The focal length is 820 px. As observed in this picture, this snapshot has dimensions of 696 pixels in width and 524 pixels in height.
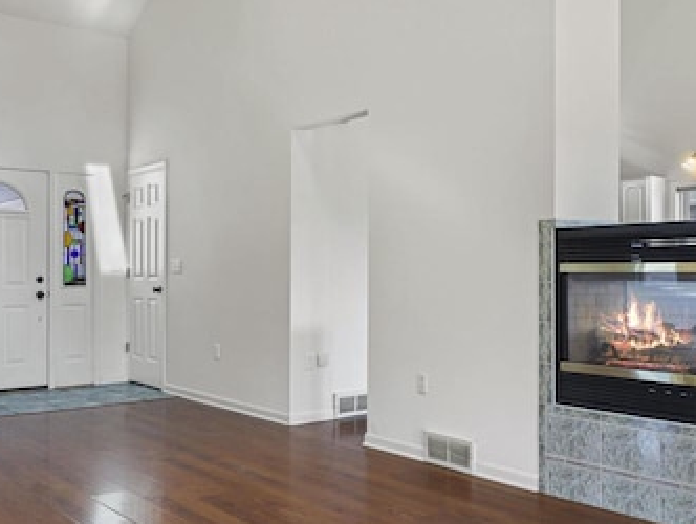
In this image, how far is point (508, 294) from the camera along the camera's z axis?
4178mm

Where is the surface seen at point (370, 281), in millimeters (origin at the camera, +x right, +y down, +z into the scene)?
(140, 126, 5067)

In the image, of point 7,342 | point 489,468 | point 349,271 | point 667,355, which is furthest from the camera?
point 7,342

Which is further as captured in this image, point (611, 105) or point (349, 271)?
point (349, 271)

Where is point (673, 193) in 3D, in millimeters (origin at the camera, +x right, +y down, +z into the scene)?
(3480, -724, 8636)

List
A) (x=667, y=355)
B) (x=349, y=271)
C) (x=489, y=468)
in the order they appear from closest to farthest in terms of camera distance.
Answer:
(x=667, y=355) → (x=489, y=468) → (x=349, y=271)

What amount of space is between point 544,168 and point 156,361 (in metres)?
4.69

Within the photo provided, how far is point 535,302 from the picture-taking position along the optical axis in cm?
402

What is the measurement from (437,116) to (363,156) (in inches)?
65.3

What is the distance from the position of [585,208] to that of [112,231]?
17.3ft

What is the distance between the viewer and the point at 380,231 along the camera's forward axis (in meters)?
5.04

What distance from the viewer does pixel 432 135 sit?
4.65 metres

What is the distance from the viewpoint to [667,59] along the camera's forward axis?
26.9 feet

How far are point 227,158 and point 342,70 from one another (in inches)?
61.5

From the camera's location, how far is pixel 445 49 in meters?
4.57

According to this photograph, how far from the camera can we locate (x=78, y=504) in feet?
12.6

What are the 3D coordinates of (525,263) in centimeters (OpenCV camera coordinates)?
(89, 1, 409)

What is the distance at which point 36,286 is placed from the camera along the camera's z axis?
25.1 ft

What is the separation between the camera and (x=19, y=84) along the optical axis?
7635mm

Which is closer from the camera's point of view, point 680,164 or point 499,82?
point 499,82

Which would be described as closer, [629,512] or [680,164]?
[629,512]

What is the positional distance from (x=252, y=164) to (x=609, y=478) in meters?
3.63

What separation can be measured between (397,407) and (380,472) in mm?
540
